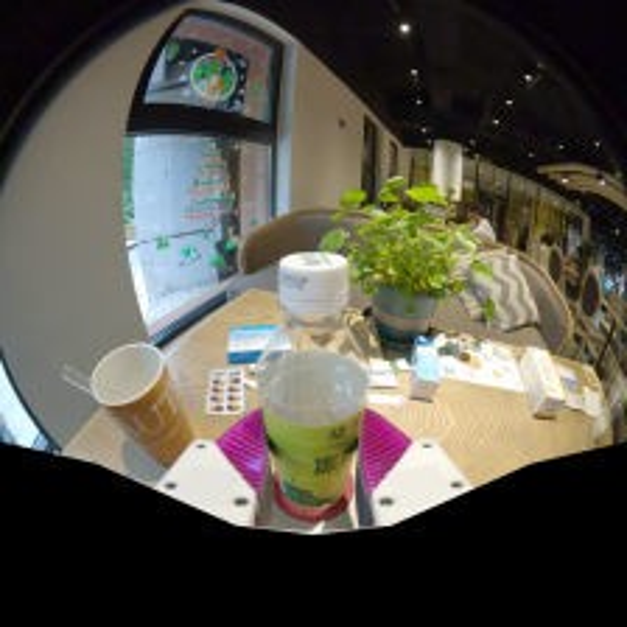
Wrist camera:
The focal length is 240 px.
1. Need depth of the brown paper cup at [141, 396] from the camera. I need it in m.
0.15 metres
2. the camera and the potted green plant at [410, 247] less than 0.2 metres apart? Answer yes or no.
no
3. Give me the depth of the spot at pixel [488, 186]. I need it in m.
4.08 metres
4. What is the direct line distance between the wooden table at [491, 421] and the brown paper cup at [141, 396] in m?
0.44 metres
